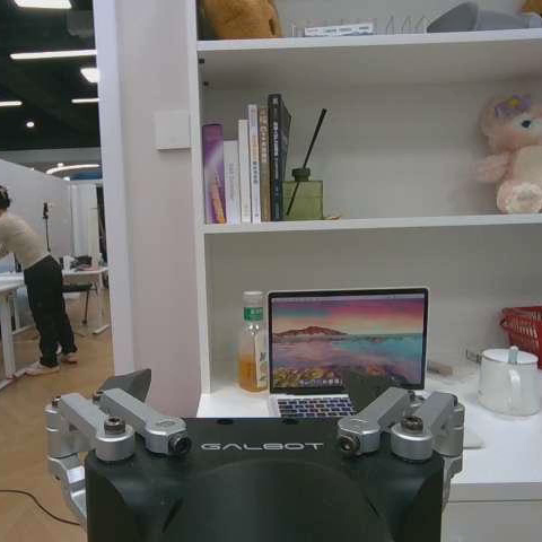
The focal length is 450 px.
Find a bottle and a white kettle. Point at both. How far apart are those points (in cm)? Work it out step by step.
Bottle: pixel (252, 339), depth ≈ 89.5 cm
White kettle: pixel (508, 373), depth ≈ 74.9 cm
Offset in the image plane ≈ 43.0 cm
Depth offset = 89.5 − 74.9 = 14.6 cm
Total distance = √(offset in the image plane² + depth offset²) = √(43.0² + 14.6²) = 45.4 cm
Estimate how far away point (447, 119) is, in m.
1.07
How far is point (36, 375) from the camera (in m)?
3.38
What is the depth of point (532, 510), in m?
0.58
